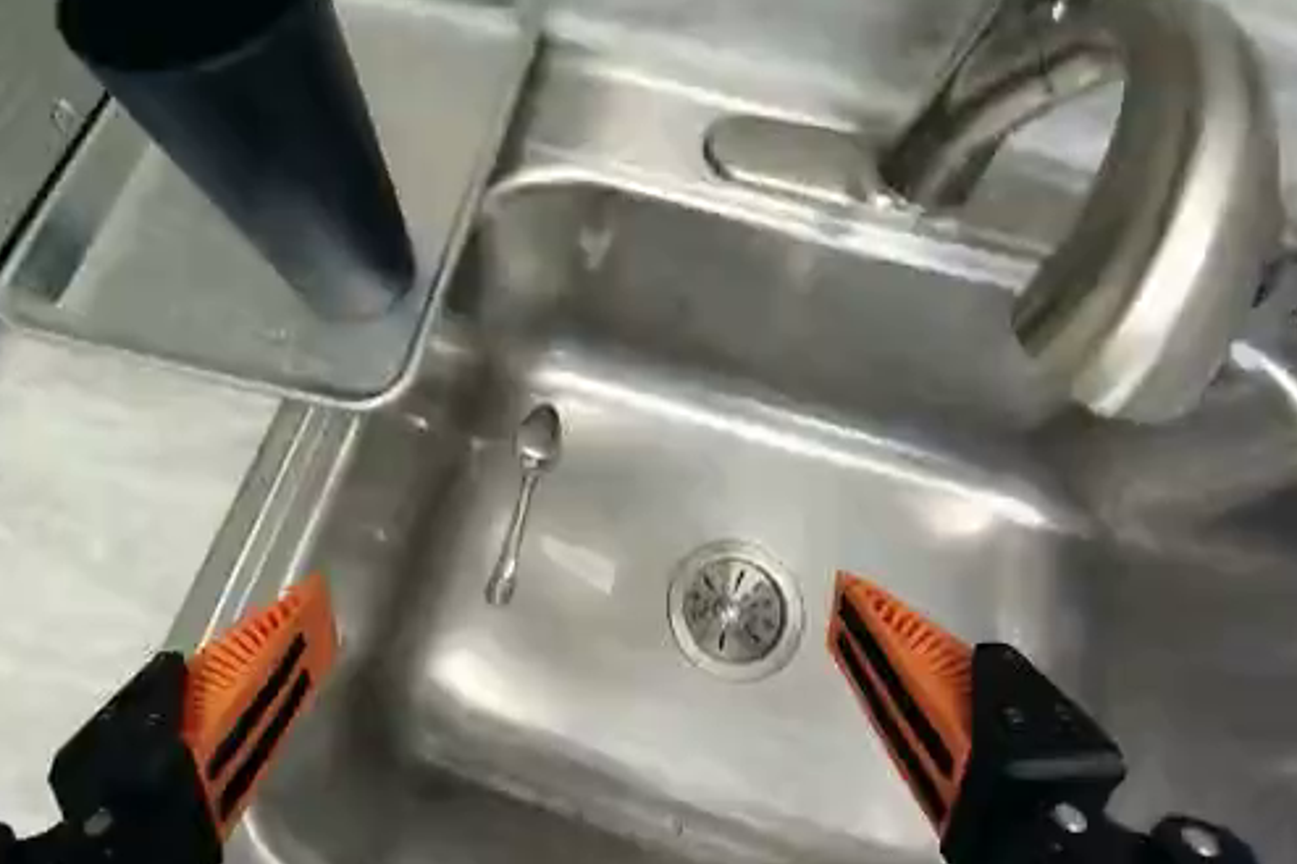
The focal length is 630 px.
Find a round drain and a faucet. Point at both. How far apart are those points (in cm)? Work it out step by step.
Round drain: pixel (736, 610), depth ≈ 52.5 cm
Faucet: pixel (1190, 214), depth ≈ 14.8 cm
Difference across the image ≈ 19.2 cm
Depth difference = 52.5 − 14.8 = 37.7 cm
Straight-line distance = √(difference across the image² + depth difference²) = √(19.2² + 37.7²) = 42.3 cm
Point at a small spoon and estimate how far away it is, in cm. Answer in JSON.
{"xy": [529, 471], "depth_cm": 54.4}
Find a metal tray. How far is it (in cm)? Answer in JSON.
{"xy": [187, 271], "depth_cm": 36.0}
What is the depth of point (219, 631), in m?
0.302
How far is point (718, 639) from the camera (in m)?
0.518
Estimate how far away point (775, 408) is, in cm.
54.5
